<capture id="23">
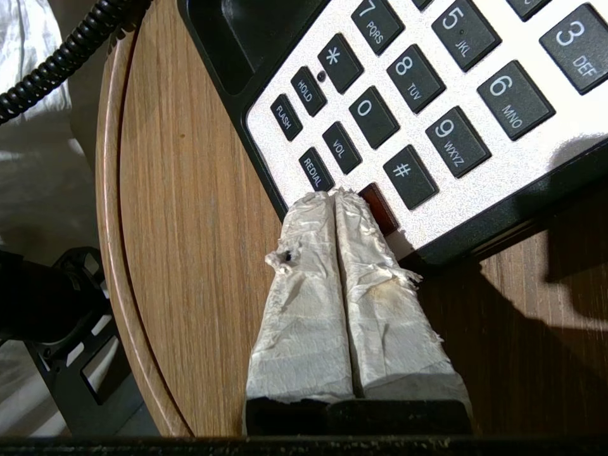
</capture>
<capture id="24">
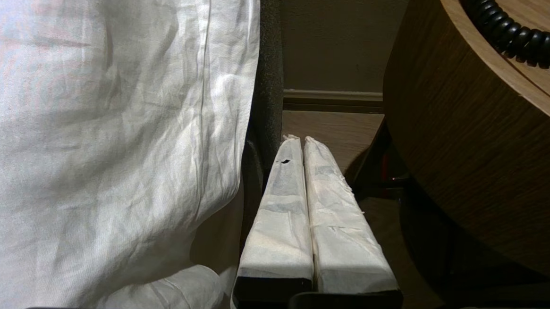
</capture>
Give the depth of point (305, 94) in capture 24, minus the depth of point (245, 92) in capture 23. 0.767 m
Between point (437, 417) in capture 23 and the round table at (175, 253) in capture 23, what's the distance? around 0.195 m
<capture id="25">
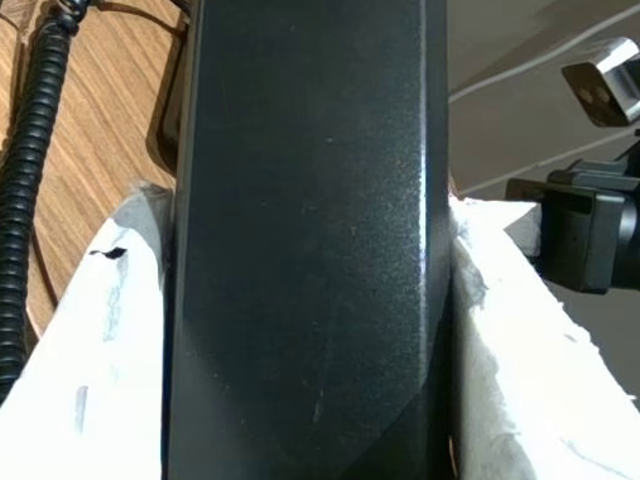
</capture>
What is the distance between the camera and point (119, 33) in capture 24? around 0.165 m
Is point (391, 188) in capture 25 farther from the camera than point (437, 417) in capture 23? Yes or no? yes
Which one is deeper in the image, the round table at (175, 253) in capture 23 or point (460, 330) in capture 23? the round table at (175, 253) in capture 23
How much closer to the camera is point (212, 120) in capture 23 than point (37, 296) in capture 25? 0.121 m
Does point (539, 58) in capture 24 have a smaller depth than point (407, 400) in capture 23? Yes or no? no
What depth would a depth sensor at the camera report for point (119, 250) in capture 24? around 0.146 m
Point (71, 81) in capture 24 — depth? around 0.140 m
